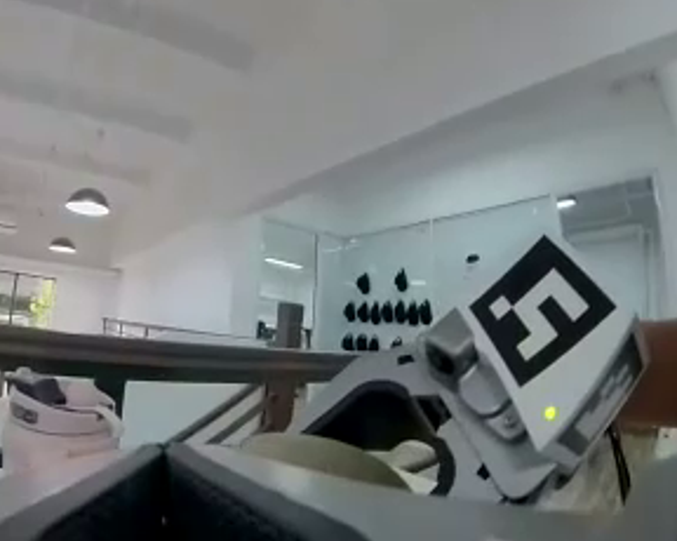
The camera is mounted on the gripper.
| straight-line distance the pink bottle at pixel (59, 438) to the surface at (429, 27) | 8.7 feet. |
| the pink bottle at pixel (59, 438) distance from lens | 0.6 feet. |
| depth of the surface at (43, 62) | 8.4 feet. |
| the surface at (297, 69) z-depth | 9.8 feet. |
